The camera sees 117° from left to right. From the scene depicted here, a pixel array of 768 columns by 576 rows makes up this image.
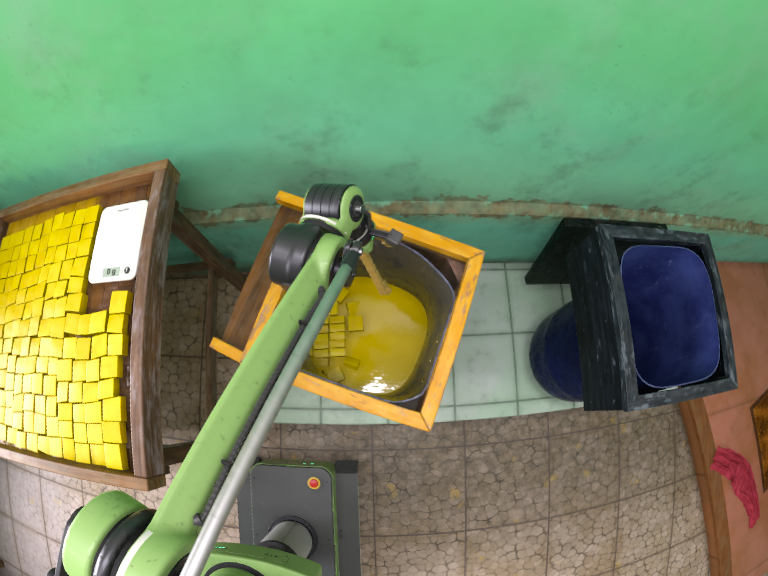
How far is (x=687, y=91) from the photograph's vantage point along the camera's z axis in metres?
0.629

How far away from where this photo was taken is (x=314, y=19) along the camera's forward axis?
1.827 ft

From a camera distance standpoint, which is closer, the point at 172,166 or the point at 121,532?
the point at 121,532

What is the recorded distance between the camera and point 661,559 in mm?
1274

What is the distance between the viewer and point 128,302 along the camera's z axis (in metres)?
0.750

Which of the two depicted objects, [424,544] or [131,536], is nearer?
[131,536]

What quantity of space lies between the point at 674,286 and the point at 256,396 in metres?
1.374

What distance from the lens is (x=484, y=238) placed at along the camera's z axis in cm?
144.3

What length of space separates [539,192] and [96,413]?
1.416m

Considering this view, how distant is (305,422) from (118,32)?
1469 mm

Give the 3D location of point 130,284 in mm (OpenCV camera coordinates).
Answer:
(-621, -9, 781)

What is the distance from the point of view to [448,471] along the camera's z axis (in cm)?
148.0

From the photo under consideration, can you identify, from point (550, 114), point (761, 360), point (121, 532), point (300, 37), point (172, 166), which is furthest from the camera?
point (761, 360)

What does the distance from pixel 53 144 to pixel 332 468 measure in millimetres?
1476

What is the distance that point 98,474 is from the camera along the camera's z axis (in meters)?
0.597

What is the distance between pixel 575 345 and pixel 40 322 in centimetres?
162.1

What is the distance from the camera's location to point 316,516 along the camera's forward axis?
121.0cm

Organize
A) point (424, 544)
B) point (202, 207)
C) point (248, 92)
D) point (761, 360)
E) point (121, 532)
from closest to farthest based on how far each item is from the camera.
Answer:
point (121, 532), point (248, 92), point (202, 207), point (424, 544), point (761, 360)

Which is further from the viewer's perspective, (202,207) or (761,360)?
(761,360)

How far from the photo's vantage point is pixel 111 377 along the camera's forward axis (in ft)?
2.262

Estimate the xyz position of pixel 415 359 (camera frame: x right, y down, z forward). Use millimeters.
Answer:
(100, 227, 1184)

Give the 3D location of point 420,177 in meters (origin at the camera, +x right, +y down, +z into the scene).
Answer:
(0.109, -0.329, 1.088)

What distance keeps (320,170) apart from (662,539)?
2398 millimetres
